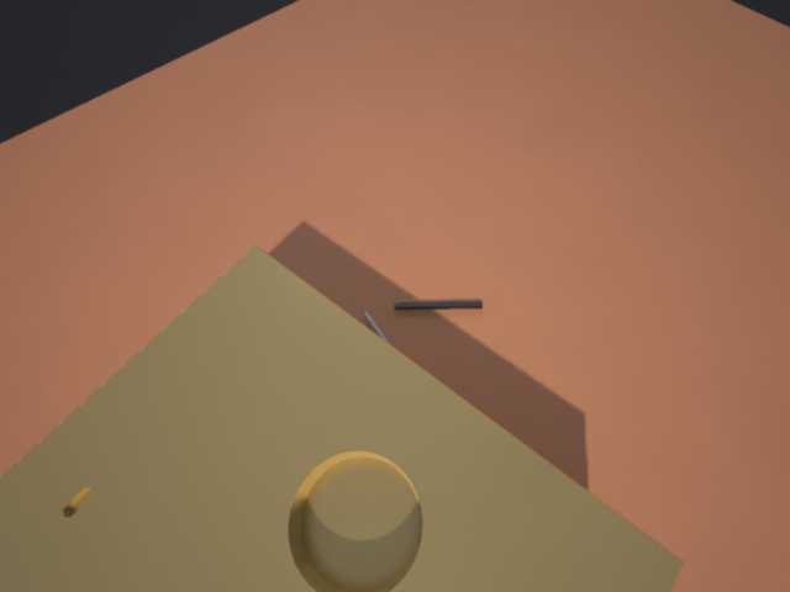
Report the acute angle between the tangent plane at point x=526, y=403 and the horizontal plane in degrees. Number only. 0
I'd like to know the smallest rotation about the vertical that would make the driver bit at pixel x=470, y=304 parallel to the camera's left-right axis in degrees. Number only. 1
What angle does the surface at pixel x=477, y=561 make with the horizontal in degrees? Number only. 0
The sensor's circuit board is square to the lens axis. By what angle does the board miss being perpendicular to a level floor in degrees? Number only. 63
